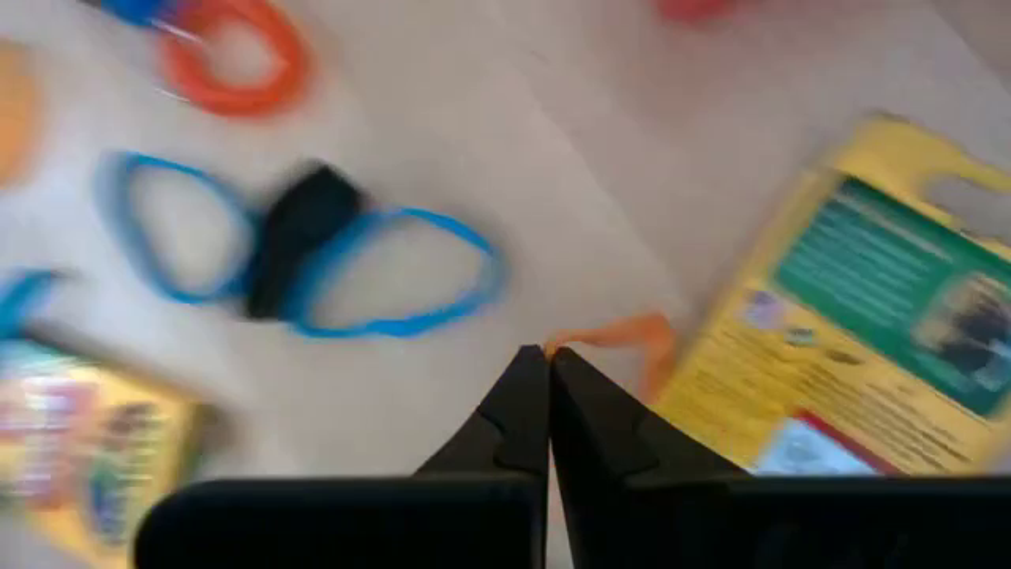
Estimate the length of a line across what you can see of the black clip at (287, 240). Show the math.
Actual size ≈ 1.9 cm
Edge pixels: (259, 220), (312, 258)
Apparent size = sqrt((312 - 259)^2 + (258 - 220)^2) = 65 px
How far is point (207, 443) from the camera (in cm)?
18.8
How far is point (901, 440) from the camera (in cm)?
13.0
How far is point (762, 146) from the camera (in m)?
0.14
